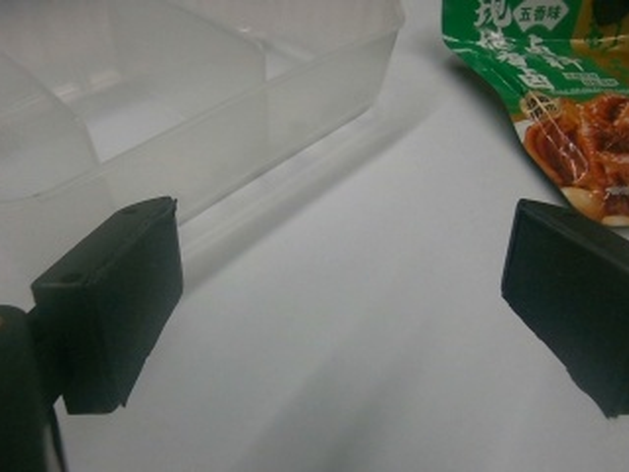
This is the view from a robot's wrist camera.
Prompt: Where along the depth axis is point x=356, y=437, counting from the camera? Answer in a sentence.
Response: From where the picture was taken, point x=356, y=437 is about 13.3 centimetres away.

Prompt: closer to camera: point x=439, y=449 or point x=130, y=236? Answer in a sentence.
Response: Comparing point x=439, y=449 with point x=130, y=236, the nearer to the camera is point x=130, y=236.

Prompt: What's the camera's distance to the pouch? Answer in a sentence.
Response: The z-distance from the camera to the pouch is 24.5 centimetres.

